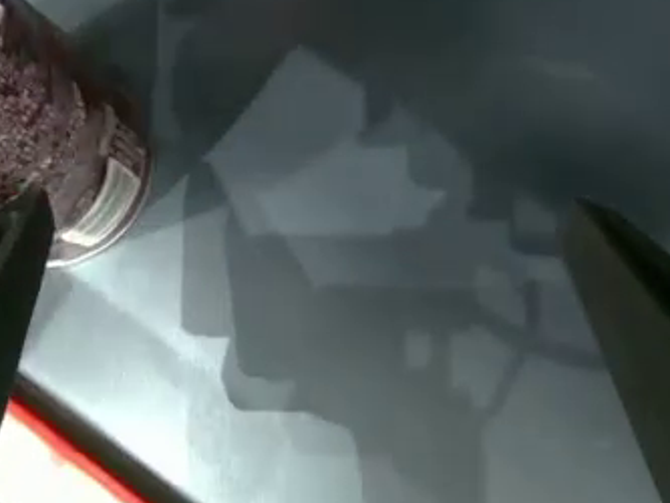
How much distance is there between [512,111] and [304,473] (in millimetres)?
147

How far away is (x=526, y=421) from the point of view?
0.235m

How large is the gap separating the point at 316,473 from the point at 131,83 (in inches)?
5.96

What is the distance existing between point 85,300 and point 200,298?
0.131ft

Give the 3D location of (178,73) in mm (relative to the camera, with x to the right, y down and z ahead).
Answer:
(-57, -64, 229)

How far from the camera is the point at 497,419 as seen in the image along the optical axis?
234mm

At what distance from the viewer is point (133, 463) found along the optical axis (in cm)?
21.7

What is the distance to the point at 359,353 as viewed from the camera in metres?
0.229

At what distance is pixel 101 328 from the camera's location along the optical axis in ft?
0.717

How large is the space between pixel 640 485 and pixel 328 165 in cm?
15.5

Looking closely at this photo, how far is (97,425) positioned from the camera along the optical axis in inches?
8.54

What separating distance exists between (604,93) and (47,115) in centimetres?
19.6

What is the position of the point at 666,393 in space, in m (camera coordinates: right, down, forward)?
(0.046, 0.020, 0.097)

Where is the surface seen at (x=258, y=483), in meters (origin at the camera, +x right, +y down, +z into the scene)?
(-0.026, 0.079, 0.221)

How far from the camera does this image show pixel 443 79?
0.787ft

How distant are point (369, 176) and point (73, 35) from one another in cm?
11.8

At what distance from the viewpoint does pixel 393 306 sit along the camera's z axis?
23.2 centimetres

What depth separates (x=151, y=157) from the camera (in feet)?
0.738
